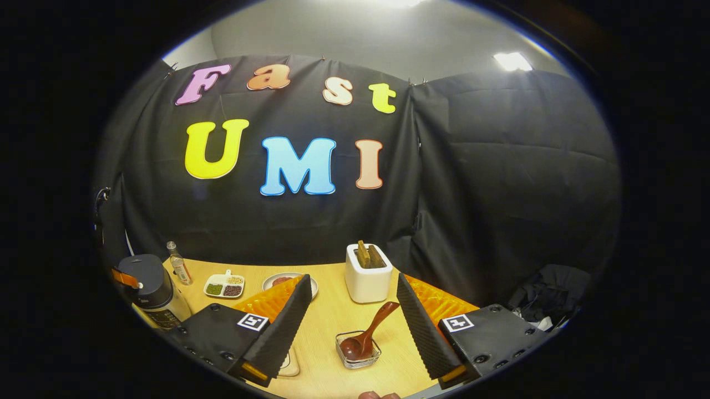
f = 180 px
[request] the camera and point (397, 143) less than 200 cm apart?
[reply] yes
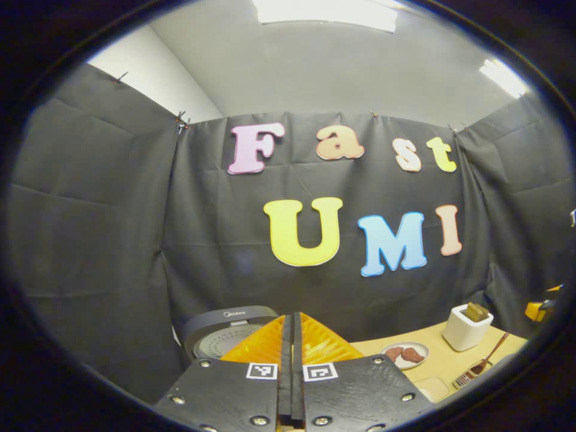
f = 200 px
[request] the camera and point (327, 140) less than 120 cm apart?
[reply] yes
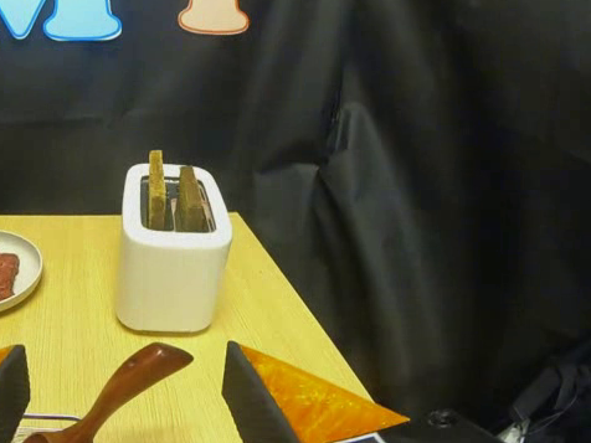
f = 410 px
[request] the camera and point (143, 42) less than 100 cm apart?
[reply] yes
